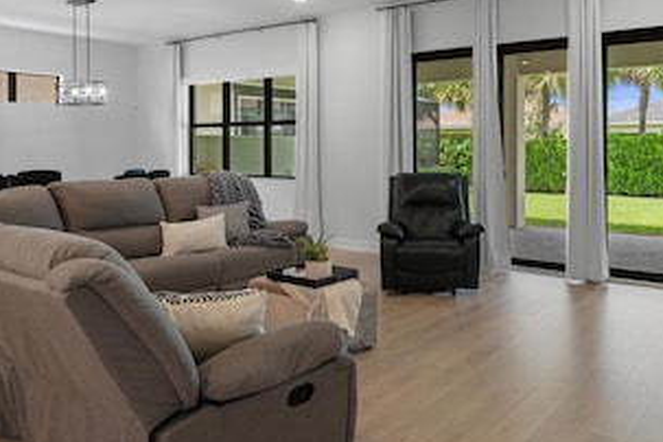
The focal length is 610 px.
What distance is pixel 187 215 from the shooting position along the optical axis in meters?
5.85

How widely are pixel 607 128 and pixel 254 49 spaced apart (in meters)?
5.48

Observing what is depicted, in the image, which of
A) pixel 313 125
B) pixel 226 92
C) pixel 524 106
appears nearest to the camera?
pixel 524 106

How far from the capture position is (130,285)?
1991 mm

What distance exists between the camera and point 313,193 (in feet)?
26.7

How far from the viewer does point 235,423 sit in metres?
2.23

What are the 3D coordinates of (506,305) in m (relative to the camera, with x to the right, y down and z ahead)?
(1.46, 0.70, 4.96)

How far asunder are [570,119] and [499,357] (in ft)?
8.83

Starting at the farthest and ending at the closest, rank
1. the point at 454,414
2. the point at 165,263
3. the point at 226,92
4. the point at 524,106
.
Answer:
the point at 226,92
the point at 524,106
the point at 165,263
the point at 454,414

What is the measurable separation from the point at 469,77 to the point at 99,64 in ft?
21.3

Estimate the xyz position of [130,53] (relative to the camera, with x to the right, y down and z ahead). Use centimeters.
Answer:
(-321, -284, 1089)

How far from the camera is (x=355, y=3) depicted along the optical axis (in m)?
7.14

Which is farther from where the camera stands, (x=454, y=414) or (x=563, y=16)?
(x=563, y=16)

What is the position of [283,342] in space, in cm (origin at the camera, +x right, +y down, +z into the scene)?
(-14, 42, 233)

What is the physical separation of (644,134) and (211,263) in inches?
170

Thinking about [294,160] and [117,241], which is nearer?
[117,241]

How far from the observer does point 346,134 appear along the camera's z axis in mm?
7832

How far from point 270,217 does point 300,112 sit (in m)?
1.88

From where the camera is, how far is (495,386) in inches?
132

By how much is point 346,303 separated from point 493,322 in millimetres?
1294

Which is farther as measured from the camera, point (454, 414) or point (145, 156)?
point (145, 156)

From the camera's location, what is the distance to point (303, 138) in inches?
323

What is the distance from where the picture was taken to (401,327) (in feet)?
15.0
